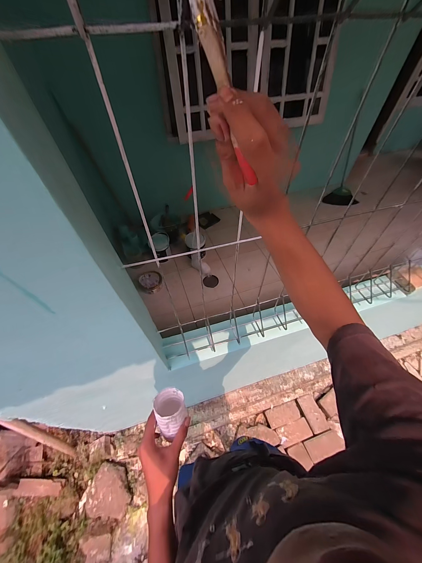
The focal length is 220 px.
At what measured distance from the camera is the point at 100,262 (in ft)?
1.181

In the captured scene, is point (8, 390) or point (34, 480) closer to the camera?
point (8, 390)

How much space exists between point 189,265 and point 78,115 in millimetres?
1353

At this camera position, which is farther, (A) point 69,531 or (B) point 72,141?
(B) point 72,141

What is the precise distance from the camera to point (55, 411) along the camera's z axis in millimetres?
794

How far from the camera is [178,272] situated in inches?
79.05

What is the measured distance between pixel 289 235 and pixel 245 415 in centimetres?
150.9

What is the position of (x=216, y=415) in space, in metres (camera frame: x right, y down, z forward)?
(0.040, 0.888, 1.442)

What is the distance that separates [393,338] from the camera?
5.845ft

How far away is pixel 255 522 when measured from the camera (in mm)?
233

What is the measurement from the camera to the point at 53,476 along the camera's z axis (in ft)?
4.063

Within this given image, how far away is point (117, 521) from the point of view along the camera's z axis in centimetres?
113.1

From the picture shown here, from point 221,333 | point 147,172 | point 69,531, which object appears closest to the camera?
point 221,333

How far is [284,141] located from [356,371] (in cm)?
28.5

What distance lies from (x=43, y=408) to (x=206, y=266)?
4.945 ft

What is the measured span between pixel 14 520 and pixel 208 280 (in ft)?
5.964

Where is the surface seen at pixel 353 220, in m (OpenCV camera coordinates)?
(0.441, -0.189, 0.673)

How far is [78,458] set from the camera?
1.315 m

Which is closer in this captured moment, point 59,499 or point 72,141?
point 59,499

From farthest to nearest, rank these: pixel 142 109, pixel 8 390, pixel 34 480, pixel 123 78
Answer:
pixel 142 109 > pixel 123 78 > pixel 34 480 > pixel 8 390

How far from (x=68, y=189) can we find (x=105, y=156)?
6.074 feet

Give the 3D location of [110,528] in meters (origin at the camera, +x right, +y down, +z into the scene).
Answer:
(-0.516, 1.265, 1.113)

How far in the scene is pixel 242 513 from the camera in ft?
0.888
